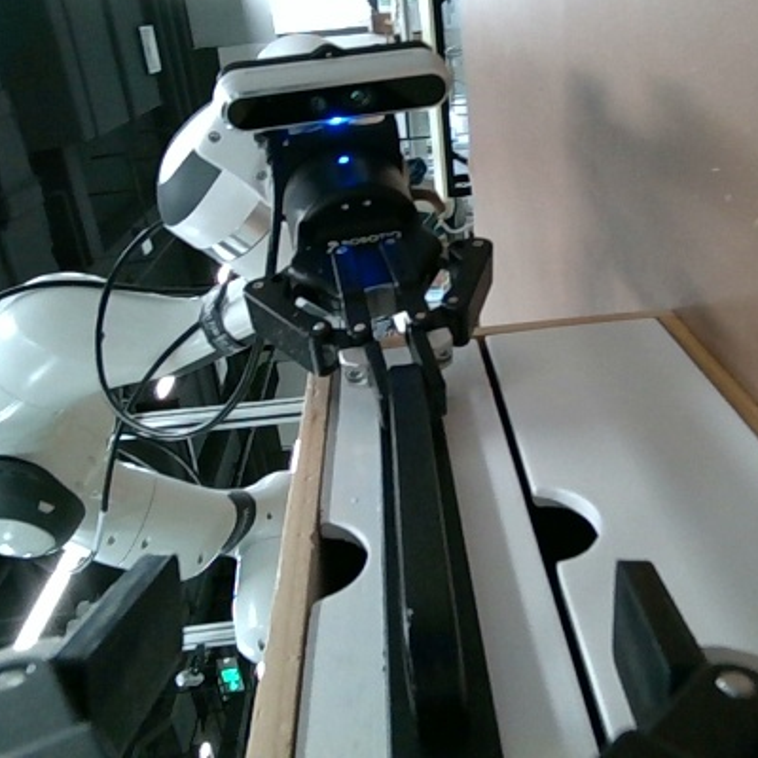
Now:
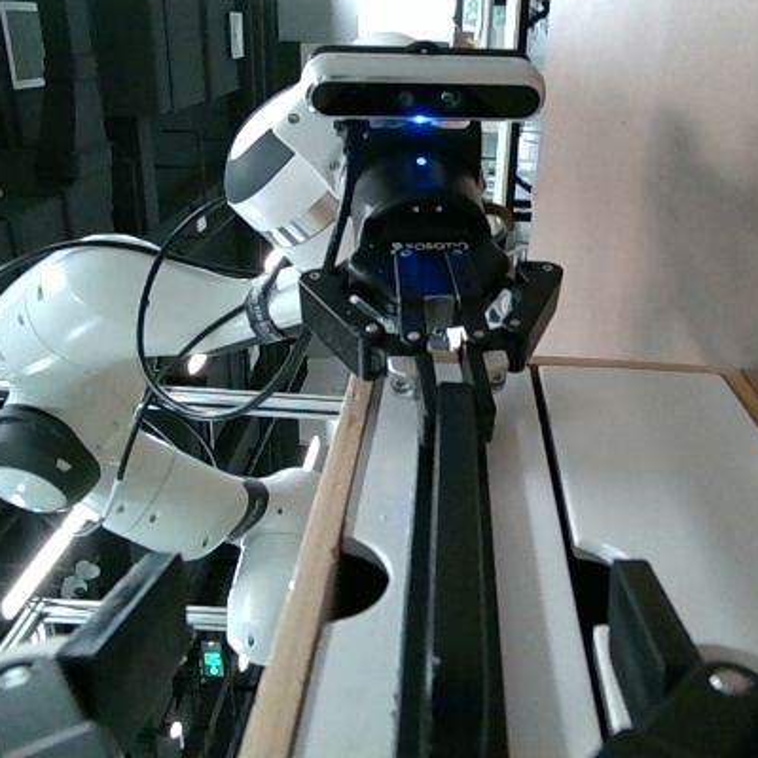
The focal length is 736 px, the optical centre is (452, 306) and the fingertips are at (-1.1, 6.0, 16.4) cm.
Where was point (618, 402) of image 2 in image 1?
[562, 358]
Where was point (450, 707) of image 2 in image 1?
[428, 649]
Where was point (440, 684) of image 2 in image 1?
[416, 631]
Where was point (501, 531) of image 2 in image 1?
[464, 494]
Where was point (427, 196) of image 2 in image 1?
[354, 192]
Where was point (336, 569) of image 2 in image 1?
[317, 553]
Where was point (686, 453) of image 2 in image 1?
[629, 396]
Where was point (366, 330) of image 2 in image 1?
[314, 329]
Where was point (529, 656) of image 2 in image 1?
[501, 600]
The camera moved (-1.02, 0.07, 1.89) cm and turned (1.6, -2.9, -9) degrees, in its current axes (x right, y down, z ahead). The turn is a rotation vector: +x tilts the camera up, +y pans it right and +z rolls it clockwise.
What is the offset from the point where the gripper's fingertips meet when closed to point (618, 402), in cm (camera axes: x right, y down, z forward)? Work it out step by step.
Same point in image 1: (562, 358)
Lens distortion: small
With the camera's turn undone = (562, 358) rotated by (-1.6, 2.9, 9) degrees = (589, 399)
Disparity in x = 589 - 618 = -29 px
Pixels from centre = 589 - 452 = 137 px
Depth = (focal length * move right - pixels from centre * move ahead) / disparity = (736 * (-1.02) - 137 * 1.89) / (-29) = (-750.72 - 258.93) / (-29) = -1009.65 / (-29) = 34.8 cm
Right of the camera = (x - centre x) * depth / focal length = (618 - 452) * 34.8 / 736 = 7.8 cm
Down from the camera = (y - centre y) * depth / focal length = (402 - 306) * 34.8 / 736 = 4.5 cm
Offset = (right, down, depth) - fingertips = (7.8, 4.5, 34.8) - (-1.1, 6.0, 16.4) = (8.9, -1.5, 18.4) cm
Between the fingers? no
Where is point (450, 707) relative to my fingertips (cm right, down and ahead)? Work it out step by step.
Same point in image 1: (428, 649)
Lens distortion: small
With the camera's turn undone = (428, 649) rotated by (-1.6, 2.9, 9) degrees = (409, 668)
Disparity in x = 409 - 450 = -41 px
Pixels from centre = 409 - 452 = -43 px
Depth = (focal length * move right - pixels from centre * move ahead) / disparity = (736 * (-1.02) - (-43) * 1.89) / (-41) = (-750.72 - (-81.27)) / (-41) = -669.45 / (-41) = 16.3 cm
Right of the camera = (x - centre x) * depth / focal length = (450 - 452) * 16.3 / 736 = 0.0 cm
Down from the camera = (y - centre y) * depth / focal length = (707 - 306) * 16.3 / 736 = 8.9 cm
Offset = (right, down, depth) - fingertips = (0.0, 8.9, 16.3) - (-1.1, 6.0, 16.4) = (1.1, 2.9, -0.1) cm
Between the fingers? no
